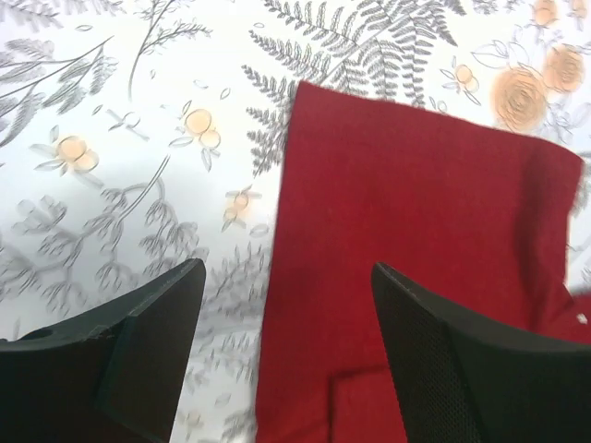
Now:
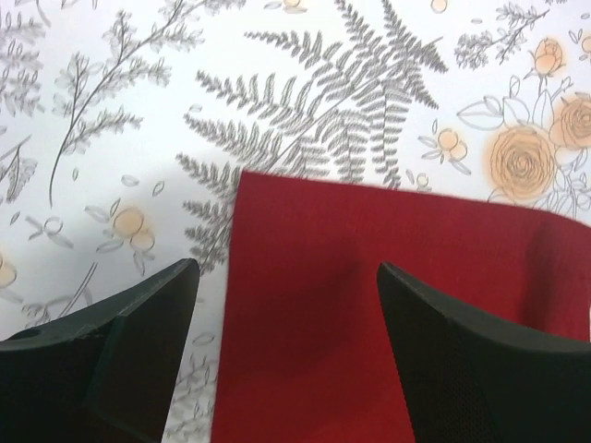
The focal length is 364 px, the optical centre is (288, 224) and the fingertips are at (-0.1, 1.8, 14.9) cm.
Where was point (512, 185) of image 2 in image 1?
[512, 118]
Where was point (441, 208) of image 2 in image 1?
[457, 129]
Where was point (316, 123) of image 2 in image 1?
[359, 49]
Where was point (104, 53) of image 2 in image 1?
out of view
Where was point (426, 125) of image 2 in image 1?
[447, 59]
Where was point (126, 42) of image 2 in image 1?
out of view
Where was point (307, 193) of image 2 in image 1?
[351, 108]
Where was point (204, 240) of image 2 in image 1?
[263, 143]
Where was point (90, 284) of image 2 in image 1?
[163, 175]
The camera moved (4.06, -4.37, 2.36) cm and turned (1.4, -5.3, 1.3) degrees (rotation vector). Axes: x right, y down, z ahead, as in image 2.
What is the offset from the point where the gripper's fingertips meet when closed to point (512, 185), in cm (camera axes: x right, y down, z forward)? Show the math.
Match in image 1: (512, 118)
Lens distortion: small
Without the rotation = (512, 118) rotated by (-1.4, 5.3, -1.3) degrees = (557, 115)
Parallax in y = 115 − 185 = -70 px
Pixels from centre = 115 − 224 = -109 px
Depth = (focal length × move down − pixels from centre × move ahead) / parallax = (364 × (-4.37) − (-109) × 2.36) / (-70) = (-1590.68 − (-257.24)) / (-70) = -1333.44 / (-70) = 19.0 cm
Right of the camera ≈ 11.9 cm
Down from the camera ≈ -2.1 cm
Offset = (right, down, depth) − fingertips = (11.9, -2.1, 19.0) − (-0.1, 1.8, 14.9) = (12.0, -3.9, 4.1) cm
Between the fingers? no
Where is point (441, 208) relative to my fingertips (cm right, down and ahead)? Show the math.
Match in image 1: (457, 129)
Lens distortion: small
Without the rotation = (457, 129) rotated by (-1.4, 5.3, -1.3) degrees = (496, 130)
Parallax in y = 130 − 208 = -78 px
Pixels from centre = 130 − 224 = -94 px
Depth = (focal length × move down − pixels from centre × move ahead) / parallax = (364 × (-4.37) − (-94) × 2.36) / (-78) = (-1590.68 − (-221.84)) / (-78) = -1368.84 / (-78) = 17.5 cm
Right of the camera = (x − centre x) × depth / focal length = (441 − 288) × 17.5 / 364 = 7.4 cm
Down from the camera = (y − centre y) × depth / focal length = (208 − 224) × 17.5 / 364 = -0.8 cm
Offset = (right, down, depth) − fingertips = (7.4, -0.8, 17.5) − (-0.1, 1.8, 14.9) = (7.5, -2.6, 2.6) cm
Between the fingers? no
